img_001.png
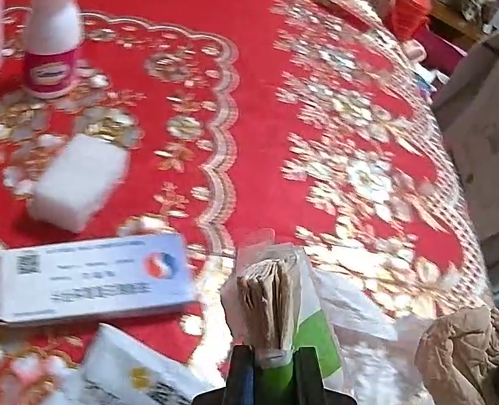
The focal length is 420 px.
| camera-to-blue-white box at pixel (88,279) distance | 213 millimeters |
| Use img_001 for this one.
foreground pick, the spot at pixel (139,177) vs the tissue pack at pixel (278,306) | The tissue pack at pixel (278,306) |
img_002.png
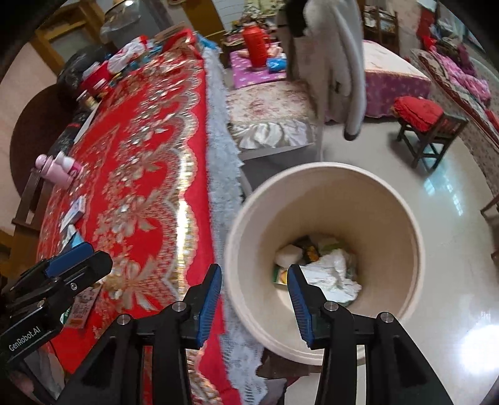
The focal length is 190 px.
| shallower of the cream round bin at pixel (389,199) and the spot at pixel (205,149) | The cream round bin at pixel (389,199) |
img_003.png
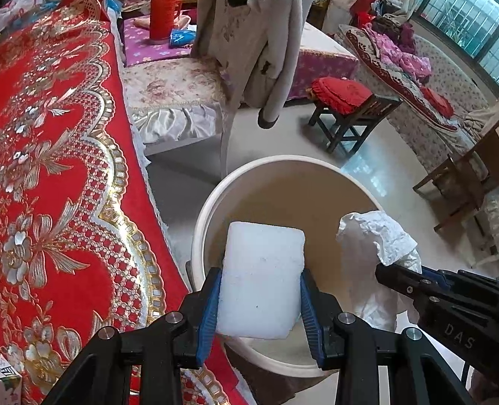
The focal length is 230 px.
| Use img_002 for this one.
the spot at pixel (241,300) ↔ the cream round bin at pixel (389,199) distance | 241 millimeters |
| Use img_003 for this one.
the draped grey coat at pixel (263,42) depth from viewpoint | 472 millimeters |
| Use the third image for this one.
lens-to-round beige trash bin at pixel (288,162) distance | 294 millimeters |
